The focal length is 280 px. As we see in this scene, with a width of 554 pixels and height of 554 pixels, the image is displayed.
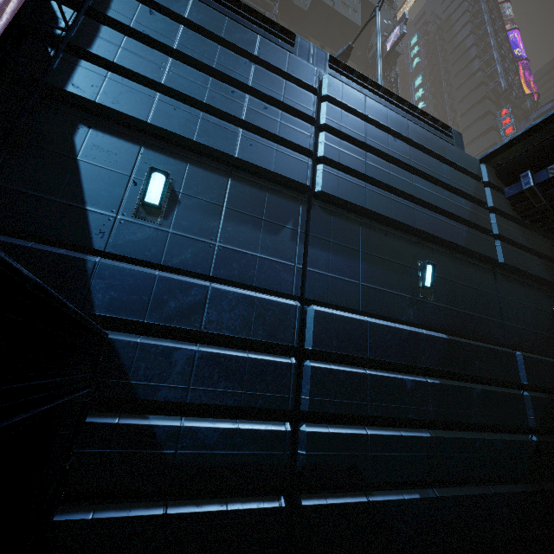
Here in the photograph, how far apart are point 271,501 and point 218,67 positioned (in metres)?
7.52

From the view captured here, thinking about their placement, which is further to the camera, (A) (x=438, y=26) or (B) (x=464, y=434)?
(A) (x=438, y=26)

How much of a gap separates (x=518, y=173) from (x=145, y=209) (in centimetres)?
1065

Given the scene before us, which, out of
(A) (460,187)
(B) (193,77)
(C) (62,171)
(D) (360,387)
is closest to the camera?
(C) (62,171)

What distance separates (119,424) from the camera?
10.8ft

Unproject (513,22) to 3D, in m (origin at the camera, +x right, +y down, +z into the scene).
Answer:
(41.69, -44.74, 48.78)

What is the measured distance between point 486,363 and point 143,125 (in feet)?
27.6

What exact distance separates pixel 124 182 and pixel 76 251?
1.27 m

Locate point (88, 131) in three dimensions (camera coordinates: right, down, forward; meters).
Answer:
(-2.95, -2.28, 4.34)

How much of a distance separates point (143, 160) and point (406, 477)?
6855 millimetres

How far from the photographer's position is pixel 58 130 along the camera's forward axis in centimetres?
416

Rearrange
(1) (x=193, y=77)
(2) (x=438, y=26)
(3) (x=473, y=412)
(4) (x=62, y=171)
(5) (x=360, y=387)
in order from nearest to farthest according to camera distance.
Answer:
(4) (x=62, y=171) < (5) (x=360, y=387) < (1) (x=193, y=77) < (3) (x=473, y=412) < (2) (x=438, y=26)

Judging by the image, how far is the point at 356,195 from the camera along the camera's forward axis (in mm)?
6090

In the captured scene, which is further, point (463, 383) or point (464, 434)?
point (463, 383)

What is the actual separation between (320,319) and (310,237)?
1.68m

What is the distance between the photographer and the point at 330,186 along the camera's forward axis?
5.84 metres

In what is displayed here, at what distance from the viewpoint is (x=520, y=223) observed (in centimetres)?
898

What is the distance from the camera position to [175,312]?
3902mm

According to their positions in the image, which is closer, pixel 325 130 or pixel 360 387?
pixel 360 387

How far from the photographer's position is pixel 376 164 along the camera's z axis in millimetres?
6684

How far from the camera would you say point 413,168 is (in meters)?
7.32

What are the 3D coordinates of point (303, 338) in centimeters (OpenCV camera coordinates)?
(45, 107, 477)

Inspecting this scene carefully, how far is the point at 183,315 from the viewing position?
3934 millimetres
